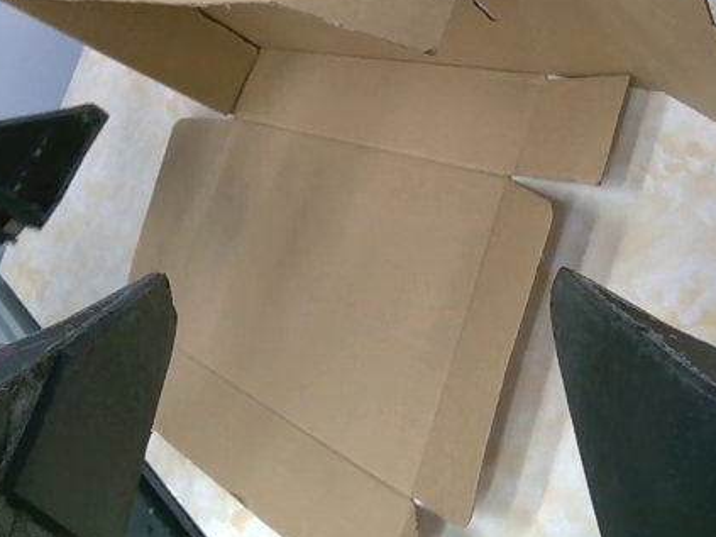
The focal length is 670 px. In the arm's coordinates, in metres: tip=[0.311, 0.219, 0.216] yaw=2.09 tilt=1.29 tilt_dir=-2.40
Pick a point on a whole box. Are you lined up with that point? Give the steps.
Whole box: pixel (346, 243)
Spot straight below the gripper: (635, 360)
Offset right in the image ≈ -0.170 m
Offset up in the image ≈ 0.083 m
Image right, in the arm's axes = (cos(yaw), sin(yaw)) = (cos(2.09), sin(2.09)) = (-0.496, 0.868)
Image up, in the arm's axes = (-sin(yaw), cos(yaw)) = (-0.868, -0.496)
Move = offset right * image right + offset up * image up = -0.170 * (-0.496, 0.868) + 0.083 * (-0.868, -0.496) = (0.012, -0.189) m
Target = tip + move = (0.311, 0.219) + (0.012, -0.189) = (0.323, 0.030) m
Length of the move = sqrt(0.012^2 + (-0.189)^2) = 0.189 m
Lined up (within 0.02 m)? 0.189 >= 0.02, so no
